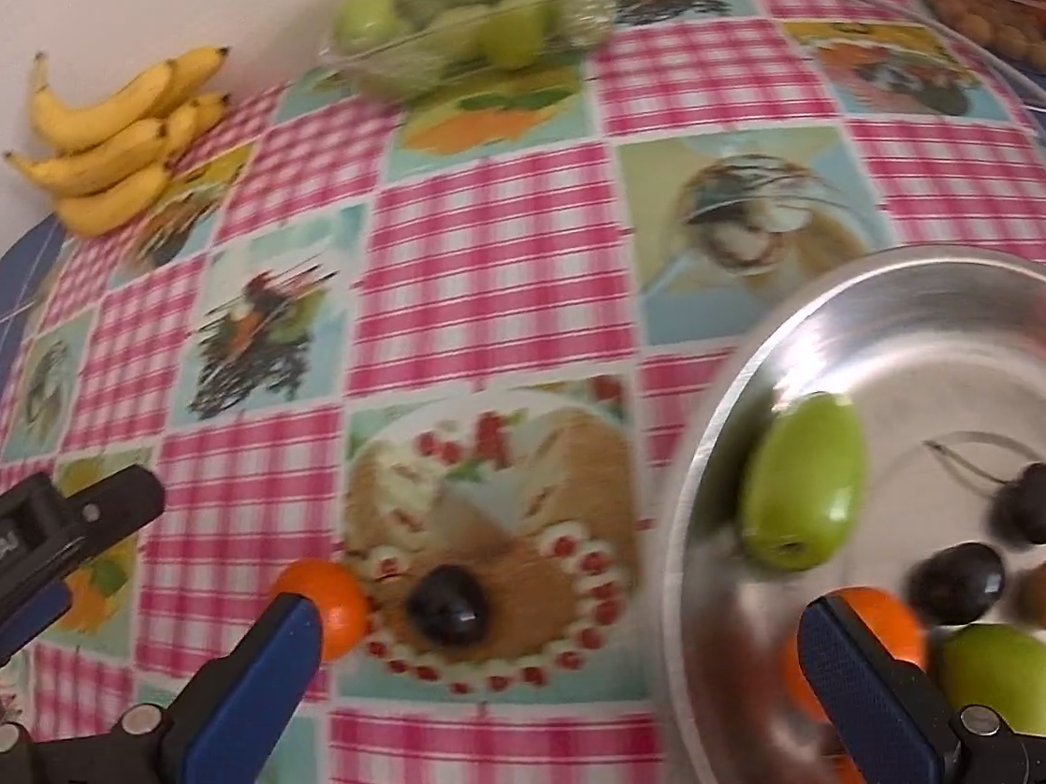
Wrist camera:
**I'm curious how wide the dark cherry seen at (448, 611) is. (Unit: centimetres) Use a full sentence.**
Width-wise, the dark cherry seen at (448, 611) comes in at 2.8 centimetres.

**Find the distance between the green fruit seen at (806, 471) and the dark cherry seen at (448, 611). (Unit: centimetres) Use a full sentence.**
The 3D distance between the green fruit seen at (806, 471) and the dark cherry seen at (448, 611) comes to 11.7 centimetres.

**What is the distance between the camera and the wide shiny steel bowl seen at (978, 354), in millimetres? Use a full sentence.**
Measured from the camera, the wide shiny steel bowl seen at (978, 354) is 177 millimetres away.

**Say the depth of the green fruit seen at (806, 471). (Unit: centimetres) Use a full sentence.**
Relative to the camera, the green fruit seen at (806, 471) sits at a depth of 15.2 centimetres.

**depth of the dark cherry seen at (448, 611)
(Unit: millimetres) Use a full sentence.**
The range from the camera to the dark cherry seen at (448, 611) is 174 millimetres.

